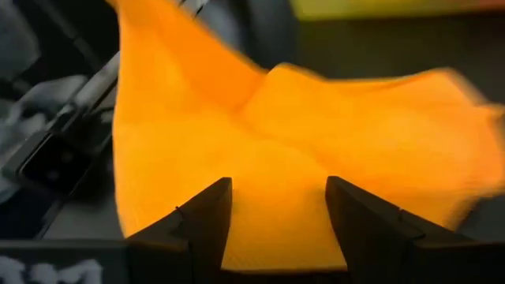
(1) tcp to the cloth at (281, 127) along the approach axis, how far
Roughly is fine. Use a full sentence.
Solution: Moving straight along its axis, the tool tip reaches the level of the cloth at (281, 127) after 6 centimeters.
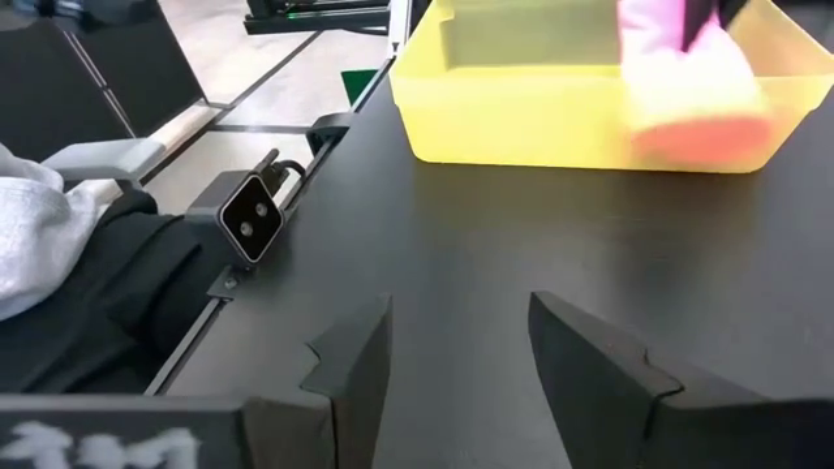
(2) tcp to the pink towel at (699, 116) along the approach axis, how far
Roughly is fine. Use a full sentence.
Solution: Moving straight along its axis, the tool tip reaches the level of the pink towel at (699, 116) after 15 centimeters.
